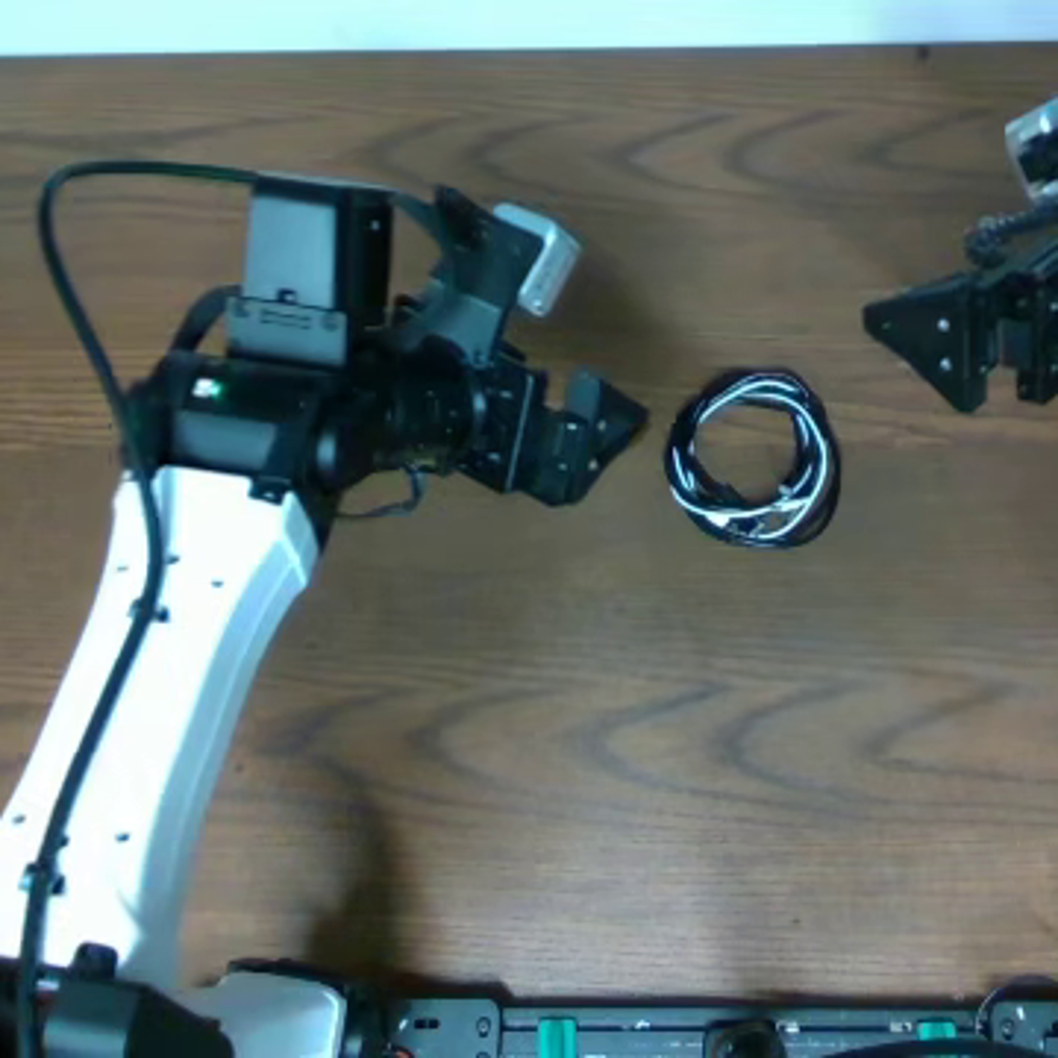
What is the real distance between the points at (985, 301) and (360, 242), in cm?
28.8
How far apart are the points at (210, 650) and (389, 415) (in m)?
0.17
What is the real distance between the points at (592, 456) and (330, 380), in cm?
19.7
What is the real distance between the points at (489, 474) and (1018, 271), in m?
0.27
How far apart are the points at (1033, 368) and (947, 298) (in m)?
0.05
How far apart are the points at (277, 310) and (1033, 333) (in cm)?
34.6
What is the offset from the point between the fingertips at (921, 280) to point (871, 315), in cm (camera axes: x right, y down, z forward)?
-3.3, 2.4, -3.2
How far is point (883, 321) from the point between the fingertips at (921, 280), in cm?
5.4
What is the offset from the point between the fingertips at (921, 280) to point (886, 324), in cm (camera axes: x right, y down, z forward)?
-2.6, 3.0, -3.7
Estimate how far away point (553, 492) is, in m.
0.65
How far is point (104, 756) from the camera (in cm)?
43.6
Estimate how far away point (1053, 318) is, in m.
0.64
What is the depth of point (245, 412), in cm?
50.2
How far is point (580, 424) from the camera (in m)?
0.64
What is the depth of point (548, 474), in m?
0.66
